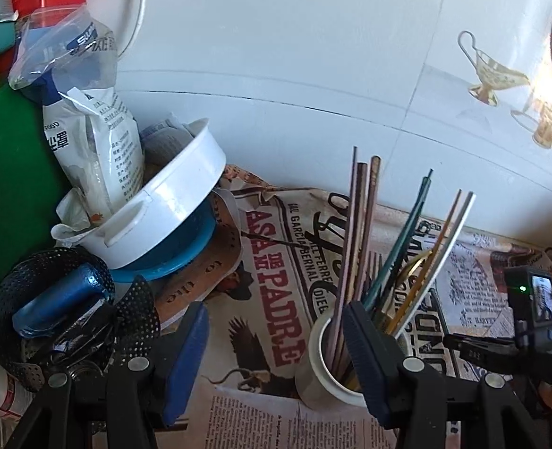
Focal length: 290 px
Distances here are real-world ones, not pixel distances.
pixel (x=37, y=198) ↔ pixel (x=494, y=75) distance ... 560 mm
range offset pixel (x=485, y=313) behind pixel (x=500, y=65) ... 112 mm
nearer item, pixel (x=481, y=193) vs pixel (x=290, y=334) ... pixel (x=290, y=334)
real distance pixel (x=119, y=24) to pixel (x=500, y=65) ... 478 mm
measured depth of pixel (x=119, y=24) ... 257 mm
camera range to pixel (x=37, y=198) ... 235 mm
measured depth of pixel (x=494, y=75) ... 255 mm
